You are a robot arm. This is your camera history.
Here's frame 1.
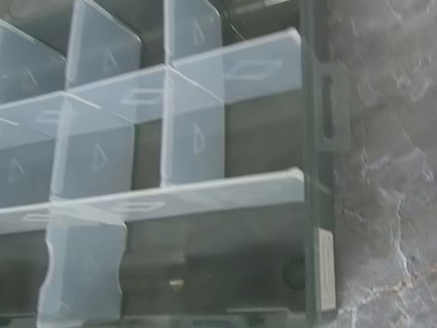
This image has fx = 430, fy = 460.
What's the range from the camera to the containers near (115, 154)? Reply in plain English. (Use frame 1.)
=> Depth: 308 millimeters.
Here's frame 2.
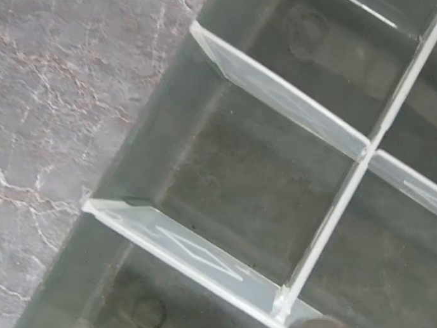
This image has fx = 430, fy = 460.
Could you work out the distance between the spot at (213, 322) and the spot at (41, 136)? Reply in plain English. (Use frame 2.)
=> ~113 millimeters
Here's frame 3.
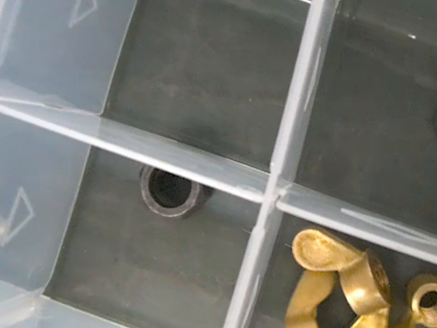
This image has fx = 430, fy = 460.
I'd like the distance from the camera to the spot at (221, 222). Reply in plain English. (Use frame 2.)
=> The spot at (221, 222) sits about 198 millimeters away.
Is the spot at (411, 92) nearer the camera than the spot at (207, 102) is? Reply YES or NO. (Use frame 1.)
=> YES
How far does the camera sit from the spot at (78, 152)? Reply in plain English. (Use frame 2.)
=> Roughly 217 millimeters.
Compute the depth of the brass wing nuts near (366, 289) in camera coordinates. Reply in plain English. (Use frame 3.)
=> Looks like 132 millimeters.
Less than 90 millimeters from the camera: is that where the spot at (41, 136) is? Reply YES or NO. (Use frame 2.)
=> NO
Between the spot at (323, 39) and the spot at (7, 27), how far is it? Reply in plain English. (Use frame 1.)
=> ~235 millimeters
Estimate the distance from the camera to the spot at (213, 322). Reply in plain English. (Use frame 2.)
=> Close to 195 millimeters.
